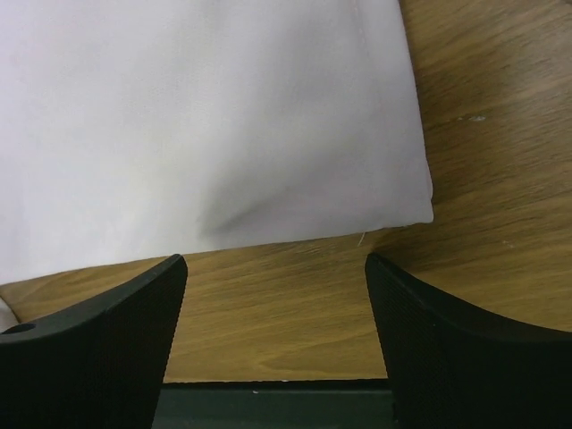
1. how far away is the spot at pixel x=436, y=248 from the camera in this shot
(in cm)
About 13.7 centimeters
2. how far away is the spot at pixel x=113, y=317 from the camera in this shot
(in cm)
About 9.0 centimeters
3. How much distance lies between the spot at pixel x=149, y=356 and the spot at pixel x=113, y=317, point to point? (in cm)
About 2.9 centimeters
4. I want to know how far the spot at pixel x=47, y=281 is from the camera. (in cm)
About 25.6 centimeters
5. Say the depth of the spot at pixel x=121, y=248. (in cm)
About 20.2 centimeters
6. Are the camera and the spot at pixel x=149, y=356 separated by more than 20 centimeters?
Nope
